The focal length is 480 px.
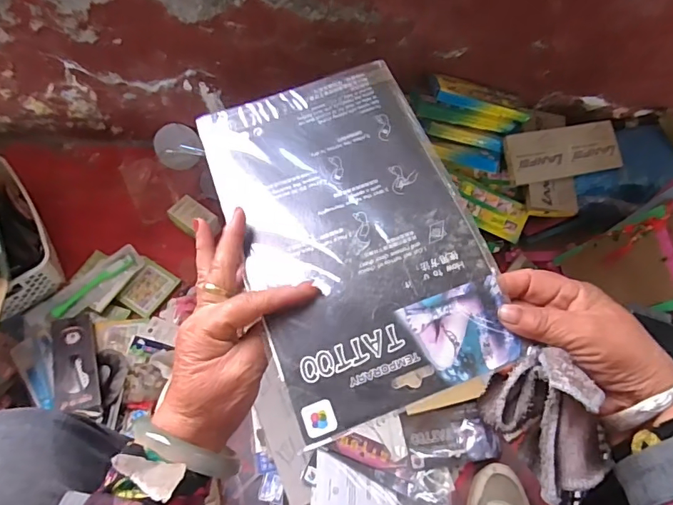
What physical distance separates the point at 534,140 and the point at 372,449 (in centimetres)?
59.3

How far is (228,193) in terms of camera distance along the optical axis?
1.195ft

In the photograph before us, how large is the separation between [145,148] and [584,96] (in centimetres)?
91.3

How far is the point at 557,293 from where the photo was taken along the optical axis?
318 millimetres

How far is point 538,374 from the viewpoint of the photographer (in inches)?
11.89

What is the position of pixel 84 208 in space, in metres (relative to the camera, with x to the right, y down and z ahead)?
(-0.485, -0.084, 0.933)

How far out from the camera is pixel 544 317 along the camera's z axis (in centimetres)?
30.6

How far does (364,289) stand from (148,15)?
26.38 inches

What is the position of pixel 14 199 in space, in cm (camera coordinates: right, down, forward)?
(-60.2, -9.9, 91.1)

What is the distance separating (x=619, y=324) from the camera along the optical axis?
0.950 feet

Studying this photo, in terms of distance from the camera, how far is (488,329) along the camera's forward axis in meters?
0.317

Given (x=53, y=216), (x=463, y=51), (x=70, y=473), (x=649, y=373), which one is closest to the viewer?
(x=649, y=373)

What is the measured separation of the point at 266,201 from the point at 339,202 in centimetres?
5.6

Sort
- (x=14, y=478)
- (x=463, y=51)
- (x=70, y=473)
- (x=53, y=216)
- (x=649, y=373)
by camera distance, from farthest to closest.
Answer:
(x=53, y=216), (x=463, y=51), (x=70, y=473), (x=14, y=478), (x=649, y=373)

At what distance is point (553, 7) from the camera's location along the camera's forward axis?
0.728m

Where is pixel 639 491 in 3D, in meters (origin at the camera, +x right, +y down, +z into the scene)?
(0.185, 0.146, 0.284)

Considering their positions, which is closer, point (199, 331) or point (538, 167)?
point (199, 331)

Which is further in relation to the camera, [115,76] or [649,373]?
[115,76]

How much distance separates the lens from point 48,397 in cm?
73.4

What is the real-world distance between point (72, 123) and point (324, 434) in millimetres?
946

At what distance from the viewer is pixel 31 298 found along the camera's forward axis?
83.2cm

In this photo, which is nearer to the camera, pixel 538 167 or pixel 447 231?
pixel 447 231

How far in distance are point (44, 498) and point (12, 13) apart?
0.765 m
